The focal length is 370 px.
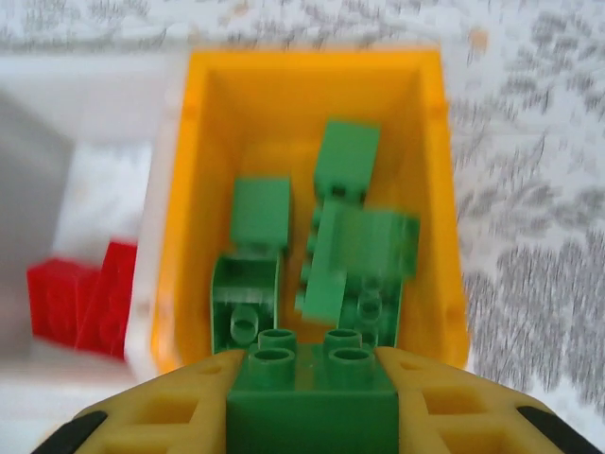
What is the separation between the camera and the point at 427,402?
70mm

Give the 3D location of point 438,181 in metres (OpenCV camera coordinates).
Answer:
(0.056, -0.019, 0.156)

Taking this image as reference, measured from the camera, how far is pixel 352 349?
8.0 centimetres

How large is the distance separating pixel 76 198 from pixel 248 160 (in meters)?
0.120

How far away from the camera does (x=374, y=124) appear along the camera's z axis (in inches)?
8.25

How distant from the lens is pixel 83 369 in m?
0.189

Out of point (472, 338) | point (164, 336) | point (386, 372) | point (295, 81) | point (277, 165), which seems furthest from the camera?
point (277, 165)

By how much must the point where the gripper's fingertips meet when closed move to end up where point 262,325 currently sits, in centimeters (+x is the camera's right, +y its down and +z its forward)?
(-2.1, 1.1, 8.1)

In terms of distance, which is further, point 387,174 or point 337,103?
point 387,174

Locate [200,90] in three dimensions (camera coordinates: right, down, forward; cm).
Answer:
(-4.9, -6.4, 17.2)

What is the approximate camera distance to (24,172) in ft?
0.705

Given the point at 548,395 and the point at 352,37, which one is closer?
the point at 548,395

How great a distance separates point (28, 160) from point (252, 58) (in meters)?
0.153

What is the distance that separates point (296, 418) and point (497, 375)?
7.24 inches

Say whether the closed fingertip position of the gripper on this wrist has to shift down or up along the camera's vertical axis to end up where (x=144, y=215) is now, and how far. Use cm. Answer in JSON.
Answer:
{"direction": "up", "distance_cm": 4.1}

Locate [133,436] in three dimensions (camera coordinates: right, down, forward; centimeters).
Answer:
(-2.6, 3.2, 5.6)

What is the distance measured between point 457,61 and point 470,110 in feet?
0.128

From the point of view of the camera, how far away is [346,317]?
19.3 centimetres

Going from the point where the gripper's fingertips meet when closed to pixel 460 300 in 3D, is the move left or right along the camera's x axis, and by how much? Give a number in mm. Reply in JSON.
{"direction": "right", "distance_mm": 59}

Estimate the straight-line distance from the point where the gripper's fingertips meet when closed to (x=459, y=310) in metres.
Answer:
0.075

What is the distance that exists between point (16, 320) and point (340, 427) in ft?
0.739

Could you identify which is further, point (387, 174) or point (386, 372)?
point (387, 174)

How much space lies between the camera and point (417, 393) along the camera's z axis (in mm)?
68

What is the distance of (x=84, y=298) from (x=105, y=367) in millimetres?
39

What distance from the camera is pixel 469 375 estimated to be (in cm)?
7.5

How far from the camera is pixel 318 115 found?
0.208m

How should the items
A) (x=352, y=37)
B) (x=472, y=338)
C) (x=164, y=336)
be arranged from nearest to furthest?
(x=164, y=336) → (x=472, y=338) → (x=352, y=37)
